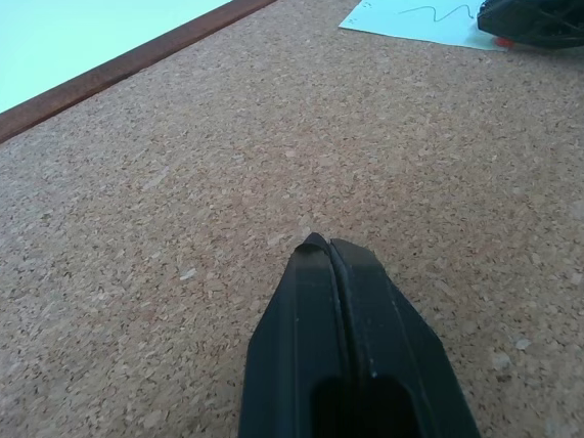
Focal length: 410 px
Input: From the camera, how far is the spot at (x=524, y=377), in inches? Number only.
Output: 3.3
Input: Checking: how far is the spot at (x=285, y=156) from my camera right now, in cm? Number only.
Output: 13.7
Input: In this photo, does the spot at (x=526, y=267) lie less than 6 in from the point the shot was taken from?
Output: yes
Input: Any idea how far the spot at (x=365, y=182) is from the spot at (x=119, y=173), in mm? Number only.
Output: 84
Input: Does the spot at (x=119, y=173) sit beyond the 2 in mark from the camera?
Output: yes
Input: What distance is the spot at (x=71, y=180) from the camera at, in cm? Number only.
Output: 14.0
